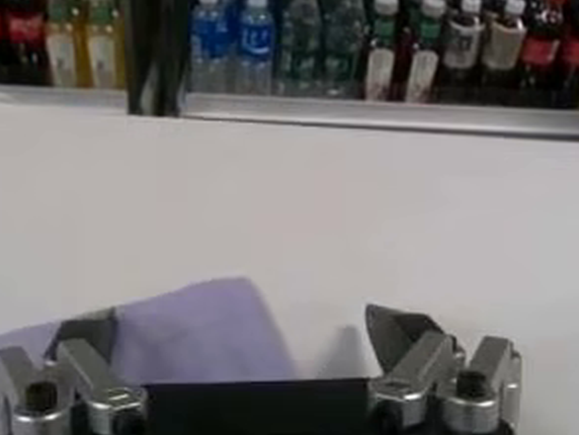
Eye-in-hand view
Prompt: Give me the depth of the point at column 360, row 190.
Response: 12.0 inches

Prompt: I need to know which is nearer the camera, the point at column 465, row 331 or the point at column 271, row 20.
Response: the point at column 465, row 331

Prompt: Quick one: depth of the point at column 560, row 368?
Response: 9.2 inches

Prompt: Find the distance between the point at column 2, row 139 and the camera.
Response: 12.4 inches

Prompt: Compute the depth of the point at column 528, row 38 in camera coordinates.
Response: 45.5 inches

